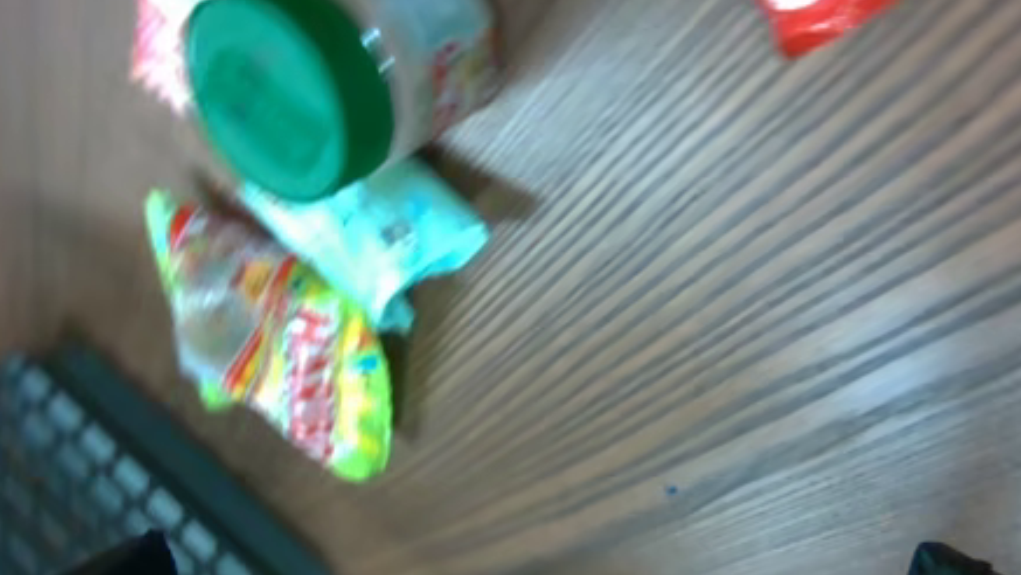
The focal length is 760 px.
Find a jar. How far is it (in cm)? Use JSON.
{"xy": [339, 54], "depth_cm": 20.9}
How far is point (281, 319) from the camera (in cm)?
35.7
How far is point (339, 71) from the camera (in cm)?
20.8
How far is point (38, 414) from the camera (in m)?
0.569
